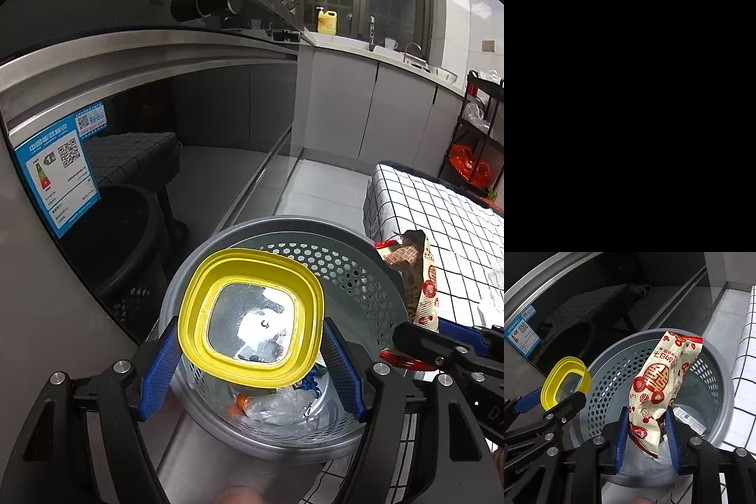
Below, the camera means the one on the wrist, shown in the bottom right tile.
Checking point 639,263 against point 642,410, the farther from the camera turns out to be point 639,263.
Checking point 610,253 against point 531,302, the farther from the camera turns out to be point 610,253.
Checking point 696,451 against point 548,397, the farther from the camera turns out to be point 548,397.
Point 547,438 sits 87 mm from the camera.
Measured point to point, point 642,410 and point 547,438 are 71 mm apart.
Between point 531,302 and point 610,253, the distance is 207 mm.
